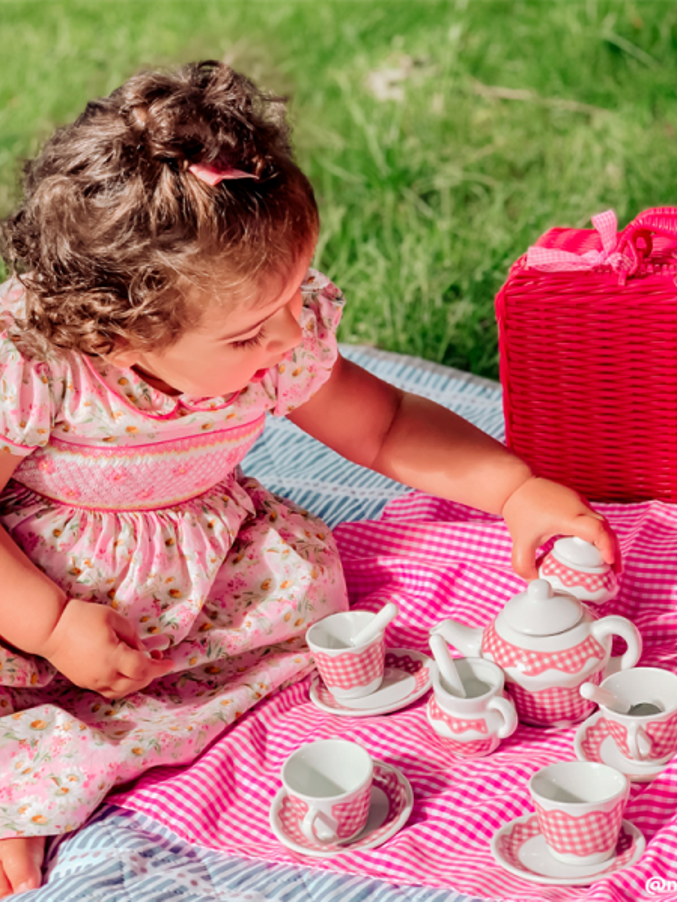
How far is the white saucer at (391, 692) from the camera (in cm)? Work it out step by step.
Opposite edges: (314, 704), (432, 659)
Real size ≈ 8.5 cm
Size in pixels = √((432 − 314)² + (704 − 659)²) = 126 px
Focal length ≈ 2520 px
Depth = focal length × real size / size in pixels = 2520 × 8.5 / 126 = 170.0 cm
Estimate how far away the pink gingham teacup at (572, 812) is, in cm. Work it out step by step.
Opposite edges: (578, 761), (578, 865)
Real size ≈ 6.2 cm
Size in pixels = 865 − 761 = 104 px
Depth = focal length × real size / size in pixels = 2520 × 6.2 / 104 = 150.2 cm
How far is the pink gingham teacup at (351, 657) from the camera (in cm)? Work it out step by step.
Opposite edges: (351, 610), (351, 698)
Real size ≈ 5.9 cm
Size in pixels = 698 − 610 = 88 px
Depth = focal length × real size / size in pixels = 2520 × 5.9 / 88 = 169.0 cm
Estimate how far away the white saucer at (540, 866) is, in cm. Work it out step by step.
Opposite edges: (490, 845), (641, 855)
Real size ≈ 9.2 cm
Size in pixels = √((641 − 490)² + (855 − 845)²) = 151 px
Depth = focal length × real size / size in pixels = 2520 × 9.2 / 151 = 153.5 cm
